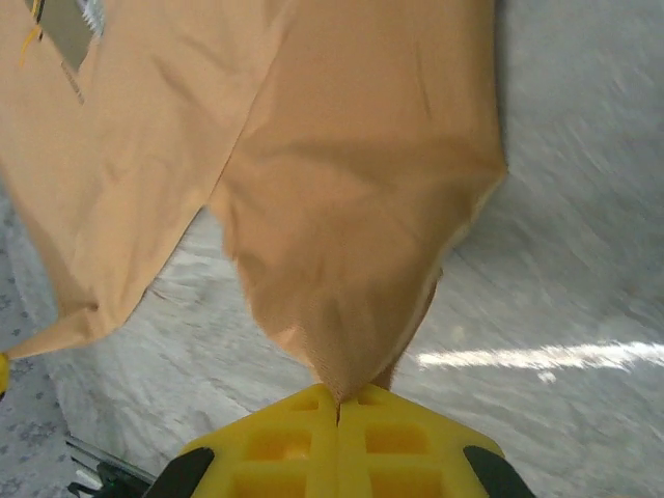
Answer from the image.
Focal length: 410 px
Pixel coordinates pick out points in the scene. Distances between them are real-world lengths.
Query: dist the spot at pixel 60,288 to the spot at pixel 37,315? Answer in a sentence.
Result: They're about 20.8 centimeters apart.
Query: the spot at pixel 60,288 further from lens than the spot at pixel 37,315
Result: No.
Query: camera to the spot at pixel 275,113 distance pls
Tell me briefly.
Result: Around 17.0 centimeters.
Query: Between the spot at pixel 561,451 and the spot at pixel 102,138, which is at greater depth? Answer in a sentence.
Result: That's the spot at pixel 102,138.
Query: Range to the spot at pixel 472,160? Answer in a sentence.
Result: The camera is 12.0 centimeters from the spot at pixel 472,160.
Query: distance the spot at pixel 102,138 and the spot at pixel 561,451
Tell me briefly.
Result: Looks like 31.6 centimeters.
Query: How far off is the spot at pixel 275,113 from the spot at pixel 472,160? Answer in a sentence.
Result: The distance is about 8.8 centimeters.
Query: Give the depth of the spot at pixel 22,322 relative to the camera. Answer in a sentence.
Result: The depth is 69.3 centimeters.
